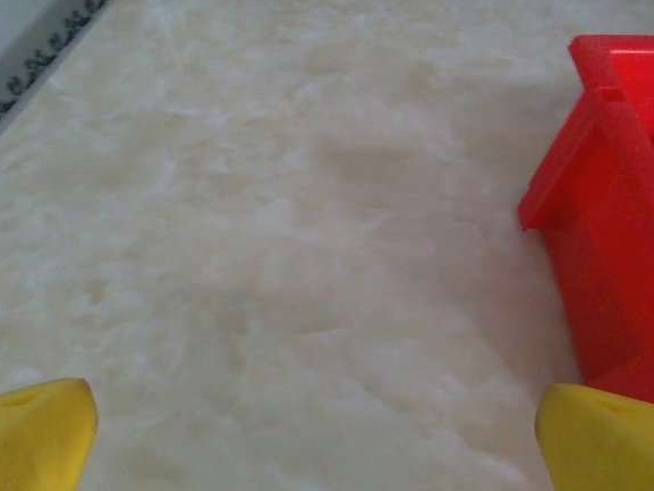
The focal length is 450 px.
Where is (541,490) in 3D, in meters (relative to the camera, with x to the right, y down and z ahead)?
(0.076, 0.086, 0.159)

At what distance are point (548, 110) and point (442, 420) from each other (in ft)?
0.631

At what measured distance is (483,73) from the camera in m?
0.283

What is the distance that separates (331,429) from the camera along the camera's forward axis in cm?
17.0

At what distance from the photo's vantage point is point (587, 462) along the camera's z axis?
8.0 cm

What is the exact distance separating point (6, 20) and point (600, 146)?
397mm

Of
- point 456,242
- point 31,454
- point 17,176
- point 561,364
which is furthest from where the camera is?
point 17,176

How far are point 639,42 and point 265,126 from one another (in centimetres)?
17.7

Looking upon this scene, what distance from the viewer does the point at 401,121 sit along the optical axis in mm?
259

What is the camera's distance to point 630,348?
0.469ft

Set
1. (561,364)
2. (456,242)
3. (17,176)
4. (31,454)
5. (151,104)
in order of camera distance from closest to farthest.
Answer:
1. (31,454)
2. (561,364)
3. (456,242)
4. (17,176)
5. (151,104)

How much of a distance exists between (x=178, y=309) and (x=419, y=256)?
11.3 cm

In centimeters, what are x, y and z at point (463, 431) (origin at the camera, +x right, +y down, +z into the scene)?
(5.1, 7.0, 17.0)

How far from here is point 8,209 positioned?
228 mm

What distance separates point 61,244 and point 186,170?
0.239 ft

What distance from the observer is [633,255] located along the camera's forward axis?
0.142 metres

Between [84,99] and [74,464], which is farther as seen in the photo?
[84,99]

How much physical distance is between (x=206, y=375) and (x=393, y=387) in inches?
2.99

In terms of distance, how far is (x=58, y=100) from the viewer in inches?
10.77

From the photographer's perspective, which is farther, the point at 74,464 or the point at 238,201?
the point at 238,201

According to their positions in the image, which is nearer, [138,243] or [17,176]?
[138,243]

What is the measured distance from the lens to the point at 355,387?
17.9cm

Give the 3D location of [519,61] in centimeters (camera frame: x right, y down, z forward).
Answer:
(12.4, -11.8, 28.8)
